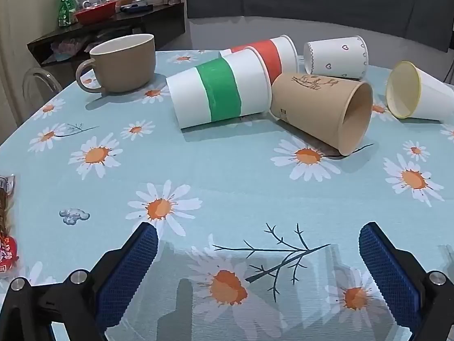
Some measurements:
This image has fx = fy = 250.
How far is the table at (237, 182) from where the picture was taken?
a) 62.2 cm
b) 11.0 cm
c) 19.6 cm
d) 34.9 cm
c) 19.6 cm
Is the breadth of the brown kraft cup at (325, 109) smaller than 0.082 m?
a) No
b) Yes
b) Yes
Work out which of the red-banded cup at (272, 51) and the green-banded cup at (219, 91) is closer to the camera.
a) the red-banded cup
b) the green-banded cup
b) the green-banded cup
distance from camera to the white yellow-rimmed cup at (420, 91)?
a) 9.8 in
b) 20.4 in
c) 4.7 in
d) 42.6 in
a) 9.8 in
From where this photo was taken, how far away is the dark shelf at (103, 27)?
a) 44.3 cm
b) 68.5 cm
b) 68.5 cm
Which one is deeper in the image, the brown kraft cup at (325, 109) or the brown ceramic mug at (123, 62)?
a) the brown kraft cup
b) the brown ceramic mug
b) the brown ceramic mug
